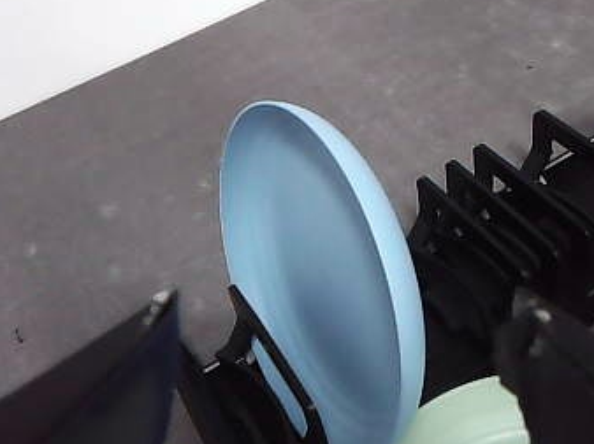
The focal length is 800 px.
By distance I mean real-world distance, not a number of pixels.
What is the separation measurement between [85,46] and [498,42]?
1.342 ft

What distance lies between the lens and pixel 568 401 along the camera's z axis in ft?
0.358

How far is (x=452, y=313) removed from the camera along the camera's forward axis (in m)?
0.507

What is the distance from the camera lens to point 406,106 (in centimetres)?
68.5

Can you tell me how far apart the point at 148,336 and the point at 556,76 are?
2.019ft

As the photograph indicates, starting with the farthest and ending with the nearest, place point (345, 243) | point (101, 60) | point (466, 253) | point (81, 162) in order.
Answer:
point (101, 60) → point (81, 162) → point (466, 253) → point (345, 243)

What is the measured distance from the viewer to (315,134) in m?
0.372

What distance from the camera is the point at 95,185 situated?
0.704 metres

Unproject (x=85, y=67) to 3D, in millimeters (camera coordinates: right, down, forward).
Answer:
(-216, -159, 822)

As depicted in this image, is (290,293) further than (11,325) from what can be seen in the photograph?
No

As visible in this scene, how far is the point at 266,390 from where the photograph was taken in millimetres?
492

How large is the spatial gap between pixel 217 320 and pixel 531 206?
23.2 centimetres

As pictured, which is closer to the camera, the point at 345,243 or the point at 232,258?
the point at 345,243

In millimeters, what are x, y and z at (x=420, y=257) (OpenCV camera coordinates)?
(83, 24, 536)

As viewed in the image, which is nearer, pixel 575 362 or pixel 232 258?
pixel 575 362

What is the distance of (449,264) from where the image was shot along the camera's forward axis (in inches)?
20.77

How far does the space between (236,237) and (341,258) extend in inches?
3.92

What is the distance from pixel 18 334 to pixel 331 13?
1.424ft

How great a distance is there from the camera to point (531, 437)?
0.127 meters

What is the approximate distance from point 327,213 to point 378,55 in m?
0.347

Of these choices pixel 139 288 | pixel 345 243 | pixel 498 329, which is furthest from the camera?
pixel 139 288

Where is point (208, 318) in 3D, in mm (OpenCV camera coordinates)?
(-62, 68, 575)

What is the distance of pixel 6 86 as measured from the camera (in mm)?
795
